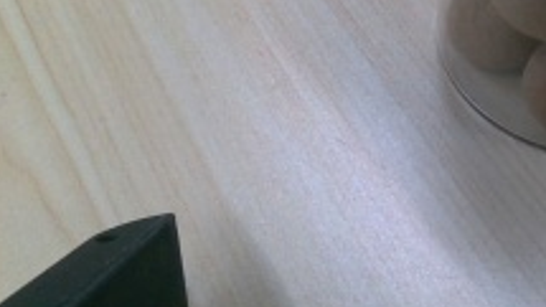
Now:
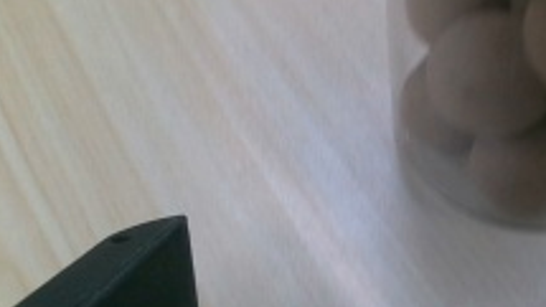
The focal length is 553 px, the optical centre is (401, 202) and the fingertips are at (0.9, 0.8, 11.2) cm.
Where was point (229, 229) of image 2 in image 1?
[259, 142]
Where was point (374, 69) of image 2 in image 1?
out of view
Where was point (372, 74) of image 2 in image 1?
out of view
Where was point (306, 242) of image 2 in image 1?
[339, 156]
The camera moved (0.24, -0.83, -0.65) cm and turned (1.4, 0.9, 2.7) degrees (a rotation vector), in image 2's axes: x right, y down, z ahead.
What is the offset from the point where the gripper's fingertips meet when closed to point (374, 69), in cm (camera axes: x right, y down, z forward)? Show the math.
In image 1: out of view, so can't triangulate
Depth by eye ≈ 14.0 cm
Right of the camera = (x - centre x) · depth / focal length = (374 - 401) · 14.0 / 553 = -0.7 cm
Down from the camera = (y - centre y) · depth / focal length = (69 - 202) · 14.0 / 553 = -3.4 cm
Offset = (right, down, depth) - fingertips = (-0.7, -3.4, 14.0) - (0.9, 0.8, 11.2) = (-1.6, -4.2, 2.8) cm
Between the fingers? no
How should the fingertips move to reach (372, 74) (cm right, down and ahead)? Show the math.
In image 1: out of view, so can't triangulate
Depth by eye ≈ 14.0 cm
Right of the camera = (x - centre x) · depth / focal length = (372 - 401) · 14.0 / 553 = -0.7 cm
Down from the camera = (y - centre y) · depth / focal length = (74 - 202) · 14.0 / 553 = -3.2 cm
Offset = (right, down, depth) - fingertips = (-0.7, -3.2, 14.0) - (0.9, 0.8, 11.2) = (-1.6, -4.0, 2.8) cm
Between the fingers? no
